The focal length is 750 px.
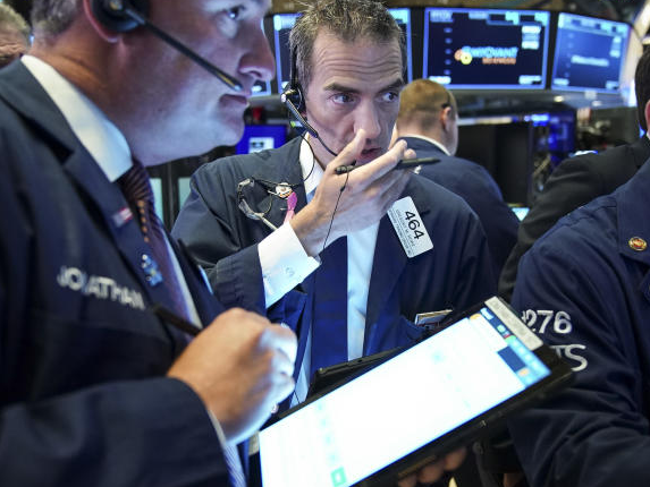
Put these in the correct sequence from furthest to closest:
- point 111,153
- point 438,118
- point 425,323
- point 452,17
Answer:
1. point 452,17
2. point 438,118
3. point 425,323
4. point 111,153

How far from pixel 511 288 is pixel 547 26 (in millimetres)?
4236

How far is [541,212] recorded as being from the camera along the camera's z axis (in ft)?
6.91

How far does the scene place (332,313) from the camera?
1.74m

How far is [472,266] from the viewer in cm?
176

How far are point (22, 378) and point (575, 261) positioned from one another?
86 centimetres

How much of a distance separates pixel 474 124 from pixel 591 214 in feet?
12.3

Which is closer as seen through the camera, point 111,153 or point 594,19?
point 111,153

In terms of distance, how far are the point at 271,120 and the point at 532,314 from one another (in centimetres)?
533

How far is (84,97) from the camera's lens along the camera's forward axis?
0.99 meters

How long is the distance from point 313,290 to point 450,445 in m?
0.87

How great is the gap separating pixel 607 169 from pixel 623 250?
37.3 inches

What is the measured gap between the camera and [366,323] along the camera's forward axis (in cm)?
173

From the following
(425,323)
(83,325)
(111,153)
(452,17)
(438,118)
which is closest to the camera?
(83,325)

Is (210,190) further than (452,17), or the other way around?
(452,17)

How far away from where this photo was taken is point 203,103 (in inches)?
40.6

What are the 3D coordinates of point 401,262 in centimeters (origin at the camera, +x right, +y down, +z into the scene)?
(18, 4, 174)

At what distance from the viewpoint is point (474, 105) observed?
21.6ft

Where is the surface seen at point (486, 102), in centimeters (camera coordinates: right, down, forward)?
(141, -124, 643)

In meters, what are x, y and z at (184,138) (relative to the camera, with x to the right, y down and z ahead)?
(-0.19, -0.15, 1.07)

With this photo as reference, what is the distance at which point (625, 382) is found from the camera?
115cm

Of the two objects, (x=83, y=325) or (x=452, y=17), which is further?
(x=452, y=17)

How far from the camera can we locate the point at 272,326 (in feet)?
2.98
